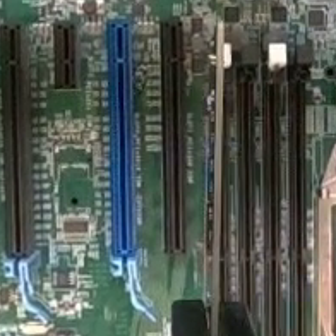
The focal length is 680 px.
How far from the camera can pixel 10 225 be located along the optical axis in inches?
10.25

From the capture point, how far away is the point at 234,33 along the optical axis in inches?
10.38

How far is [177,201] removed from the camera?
26.6 cm

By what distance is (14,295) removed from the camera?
0.898 ft

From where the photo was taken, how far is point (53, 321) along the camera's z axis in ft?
0.904

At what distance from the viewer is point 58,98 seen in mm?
265

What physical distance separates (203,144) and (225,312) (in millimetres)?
128

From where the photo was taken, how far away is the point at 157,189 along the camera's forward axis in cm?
27.0

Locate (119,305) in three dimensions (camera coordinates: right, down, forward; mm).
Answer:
(-20, 55, 276)

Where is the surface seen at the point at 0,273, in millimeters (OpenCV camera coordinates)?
(-67, 42, 272)

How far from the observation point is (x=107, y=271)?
0.274 meters

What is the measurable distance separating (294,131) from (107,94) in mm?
75

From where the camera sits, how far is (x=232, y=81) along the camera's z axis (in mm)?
262

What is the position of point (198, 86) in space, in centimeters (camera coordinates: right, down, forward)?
(1.2, -3.2, 26.6)

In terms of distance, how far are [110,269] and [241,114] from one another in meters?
0.081

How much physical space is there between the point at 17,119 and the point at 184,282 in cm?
9.2
